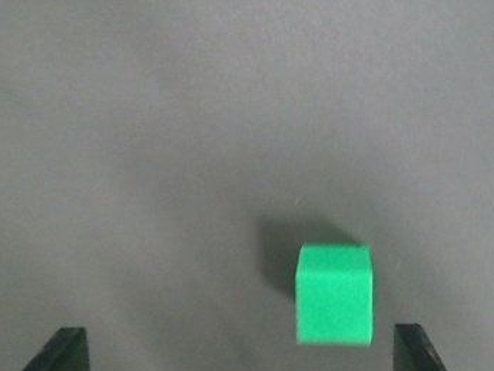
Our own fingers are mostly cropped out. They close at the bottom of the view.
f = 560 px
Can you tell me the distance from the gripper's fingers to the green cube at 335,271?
95 mm
